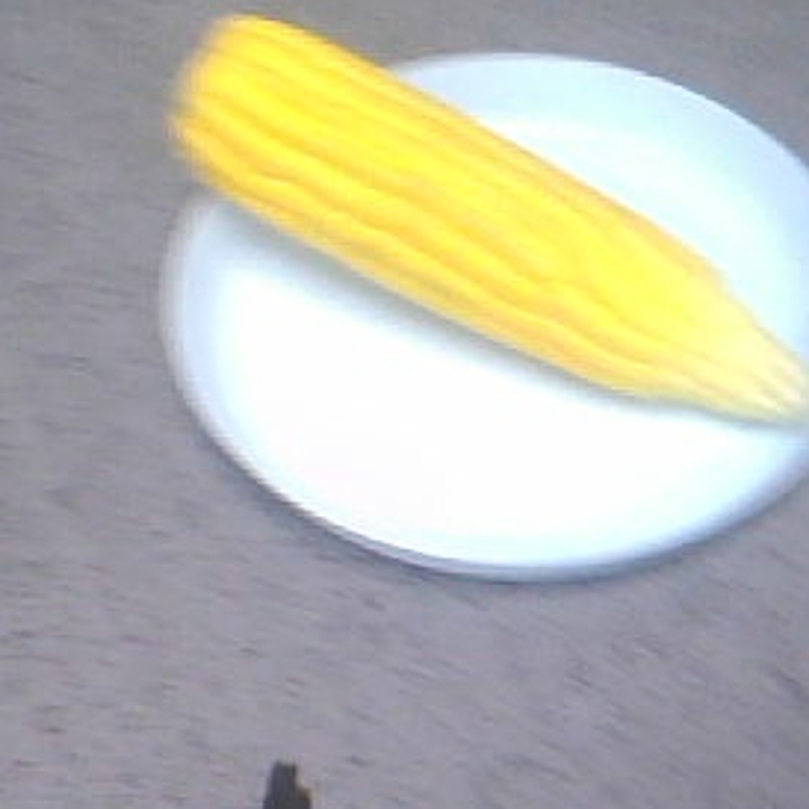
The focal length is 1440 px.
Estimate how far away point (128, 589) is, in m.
0.375
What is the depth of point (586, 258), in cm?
36.5
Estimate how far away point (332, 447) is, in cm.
38.7
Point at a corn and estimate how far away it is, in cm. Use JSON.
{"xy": [352, 157], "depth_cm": 37.8}
